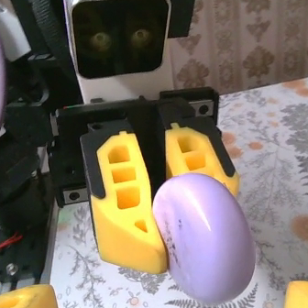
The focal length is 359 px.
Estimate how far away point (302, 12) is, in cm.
70.6
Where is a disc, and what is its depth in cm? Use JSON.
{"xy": [204, 236], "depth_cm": 11.6}
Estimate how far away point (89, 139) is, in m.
0.166
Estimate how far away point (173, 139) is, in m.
0.171
